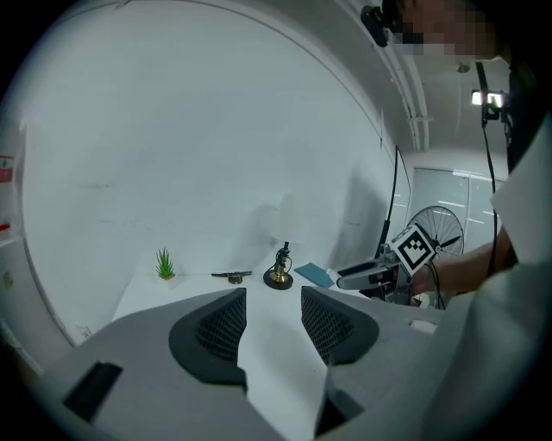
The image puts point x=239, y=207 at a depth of 510mm.
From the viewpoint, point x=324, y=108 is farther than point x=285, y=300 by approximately 218mm.
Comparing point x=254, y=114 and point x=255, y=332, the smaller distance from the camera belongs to point x=255, y=332.
